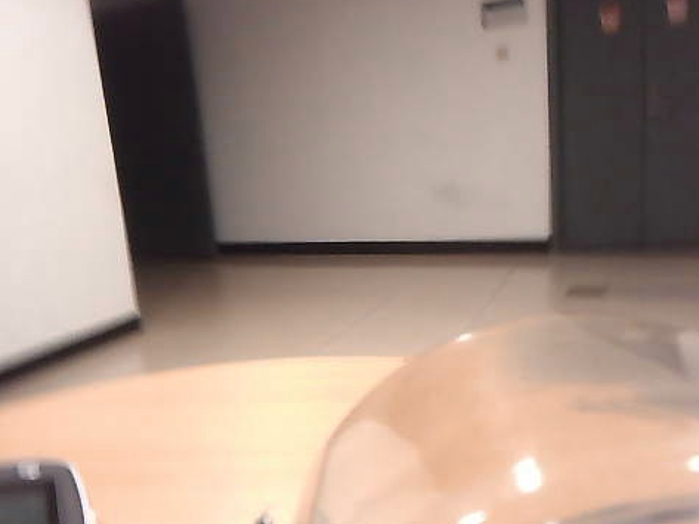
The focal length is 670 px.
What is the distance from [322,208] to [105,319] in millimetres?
2381

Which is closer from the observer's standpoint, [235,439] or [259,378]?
[235,439]

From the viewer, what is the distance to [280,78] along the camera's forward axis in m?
5.483

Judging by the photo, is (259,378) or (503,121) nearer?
(259,378)

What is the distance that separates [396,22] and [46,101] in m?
2.752

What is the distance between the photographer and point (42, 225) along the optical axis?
10.701 ft

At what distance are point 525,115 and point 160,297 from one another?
2.919 m

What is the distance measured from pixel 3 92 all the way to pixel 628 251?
4.079 meters

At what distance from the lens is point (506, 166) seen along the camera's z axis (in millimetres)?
5032

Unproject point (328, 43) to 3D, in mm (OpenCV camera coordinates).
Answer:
(-162, -1706, 5274)

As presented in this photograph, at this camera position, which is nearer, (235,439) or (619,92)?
(235,439)

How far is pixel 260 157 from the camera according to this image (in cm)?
571.8

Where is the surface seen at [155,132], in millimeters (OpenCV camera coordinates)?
(-1709, -1148, 5938)

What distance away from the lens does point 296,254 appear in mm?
5867

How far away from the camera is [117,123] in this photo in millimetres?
6058

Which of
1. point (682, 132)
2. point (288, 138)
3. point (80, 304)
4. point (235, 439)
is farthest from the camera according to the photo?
point (288, 138)

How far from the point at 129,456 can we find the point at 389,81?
4.942m

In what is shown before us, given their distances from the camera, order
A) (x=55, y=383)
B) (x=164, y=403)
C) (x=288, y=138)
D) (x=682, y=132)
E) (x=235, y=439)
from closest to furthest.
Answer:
(x=235, y=439)
(x=164, y=403)
(x=55, y=383)
(x=682, y=132)
(x=288, y=138)

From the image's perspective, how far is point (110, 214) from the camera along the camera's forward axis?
3.661 meters

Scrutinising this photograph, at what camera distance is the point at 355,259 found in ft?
18.295

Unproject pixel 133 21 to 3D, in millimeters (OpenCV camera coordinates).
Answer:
(-1841, -2055, 5770)

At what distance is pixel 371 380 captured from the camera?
2.085ft

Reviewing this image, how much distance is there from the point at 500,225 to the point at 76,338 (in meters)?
3.144
